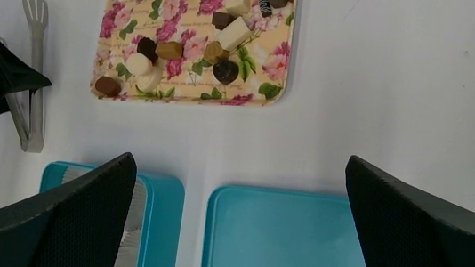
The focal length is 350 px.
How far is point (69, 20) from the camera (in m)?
0.57
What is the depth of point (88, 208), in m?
0.11
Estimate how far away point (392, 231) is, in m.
0.10
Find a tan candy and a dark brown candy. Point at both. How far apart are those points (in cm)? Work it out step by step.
Tan candy: pixel (170, 50), depth ≈ 42.0 cm
Dark brown candy: pixel (225, 70), depth ≈ 38.1 cm
Difference across the image ≈ 7.5 cm
Depth difference = 42.0 - 38.1 = 3.9 cm
Straight-line distance = √(difference across the image² + depth difference²) = √(7.5² + 3.9²) = 8.5 cm
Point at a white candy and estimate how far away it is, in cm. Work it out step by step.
Pixel: (231, 36)
Opposite edges: (220, 45), (246, 25)
Span in pixels = √((246 - 220)² + (45 - 25)²) = 33 px
Physical span ≈ 3.5 cm
Distance from the camera = focal length × physical span / span in pixels = 350 × 3.5 / 33 = 37.1 cm
